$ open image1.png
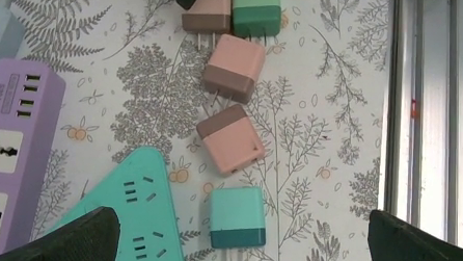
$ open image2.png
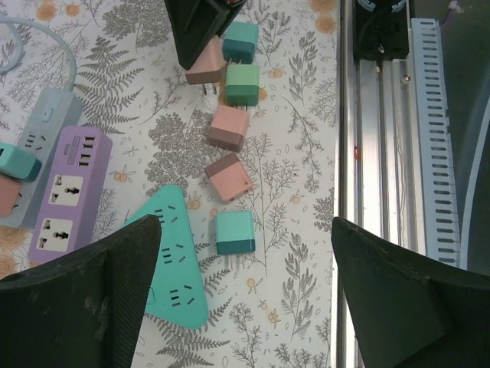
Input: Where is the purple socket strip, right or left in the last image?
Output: left
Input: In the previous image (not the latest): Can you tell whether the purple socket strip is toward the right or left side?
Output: left
